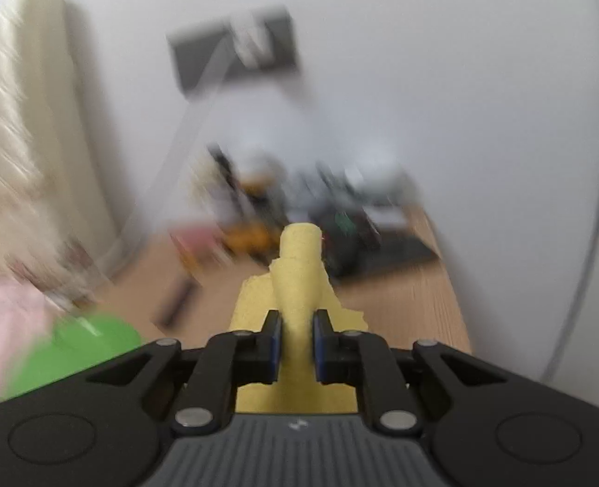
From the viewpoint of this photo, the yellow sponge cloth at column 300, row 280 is 15.1 cm away.
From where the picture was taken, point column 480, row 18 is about 32.1 cm away.
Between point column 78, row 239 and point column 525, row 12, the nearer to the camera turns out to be point column 525, row 12.
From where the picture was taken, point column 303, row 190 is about 41.0 cm away.
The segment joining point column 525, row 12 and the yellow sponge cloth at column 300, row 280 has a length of 44.4 cm.
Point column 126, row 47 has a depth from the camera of 41.0 cm.
